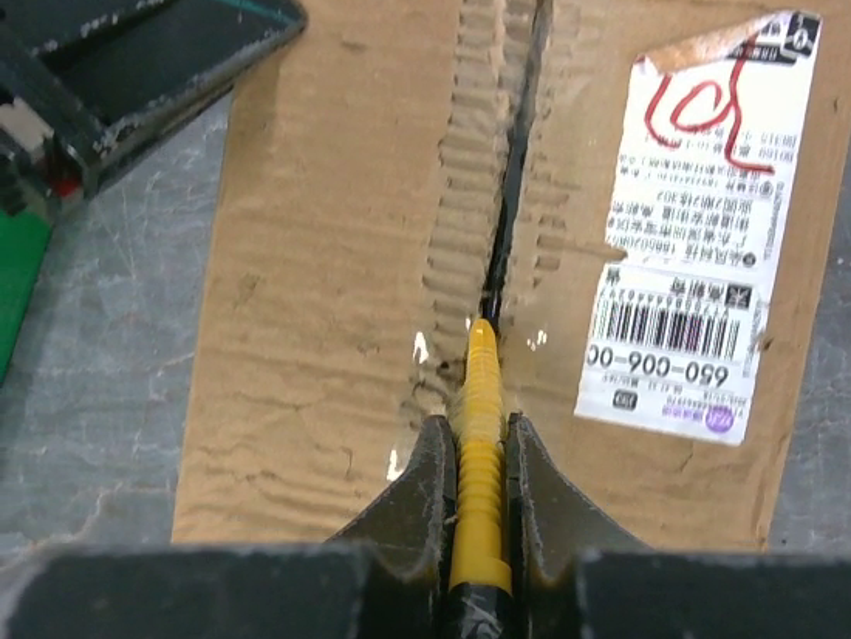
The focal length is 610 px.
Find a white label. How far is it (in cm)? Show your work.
Pixel: (706, 164)
Edge pixels: (658, 431), (724, 59)
Apparent size = √((724 - 658)² + (431 - 59)²) = 378 px
Real size ≈ 11.0 cm
Depth = focal length · real size / apparent size = 610 · 11.0 / 378 = 17.8 cm
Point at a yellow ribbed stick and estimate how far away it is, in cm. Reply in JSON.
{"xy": [480, 420], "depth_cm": 13.0}
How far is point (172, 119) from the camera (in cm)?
16.7
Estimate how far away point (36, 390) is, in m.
0.404
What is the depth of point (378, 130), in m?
0.185
